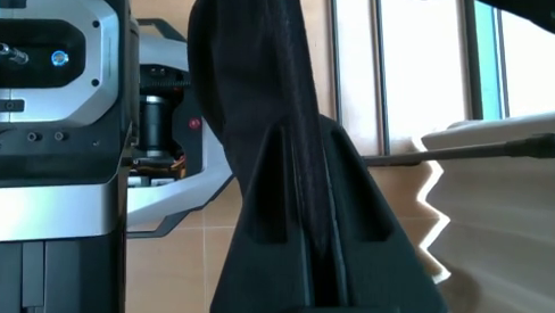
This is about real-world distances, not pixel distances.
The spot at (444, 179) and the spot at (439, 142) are 129 mm apart.
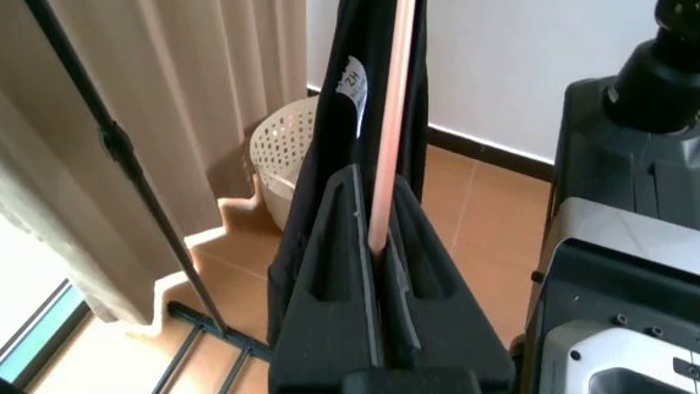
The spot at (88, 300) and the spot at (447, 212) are 1179 mm apart.
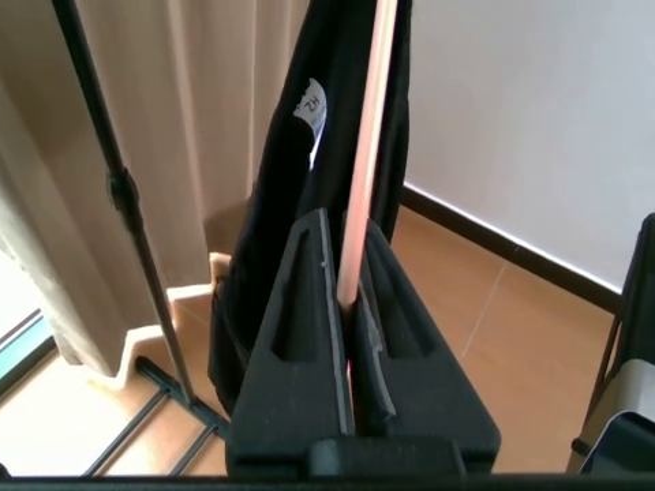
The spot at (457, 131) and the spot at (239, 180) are 782 mm apart.
